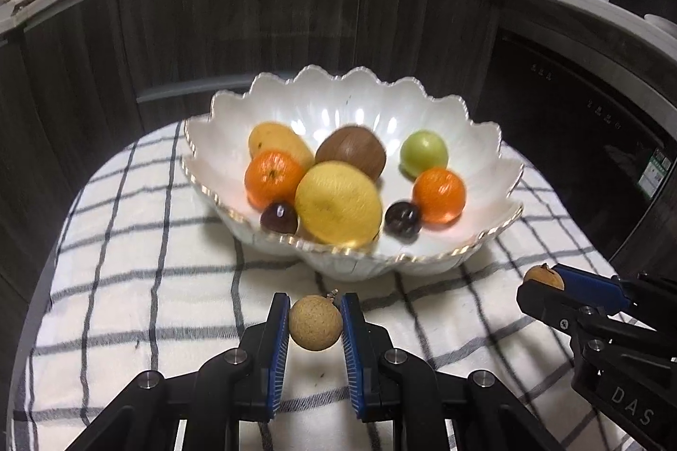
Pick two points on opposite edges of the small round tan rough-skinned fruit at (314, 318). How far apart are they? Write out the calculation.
Physical size ≈ 2.3 cm
Endpoints: (312, 294), (318, 351)
Size in pixels = √((318 − 312)² + (351 − 294)²) = 57 px
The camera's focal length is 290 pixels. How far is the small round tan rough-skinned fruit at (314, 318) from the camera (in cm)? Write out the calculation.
Distance from the camera = focal length × physical size / size in pixels = 290 × 2.3 / 57 = 11.7 cm
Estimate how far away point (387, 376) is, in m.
0.071
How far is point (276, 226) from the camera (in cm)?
19.5
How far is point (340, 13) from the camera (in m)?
0.569
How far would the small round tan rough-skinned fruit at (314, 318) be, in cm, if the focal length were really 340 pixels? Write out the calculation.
Distance from the camera = focal length × physical size / size in pixels = 340 × 2.3 / 57 = 13.7 cm
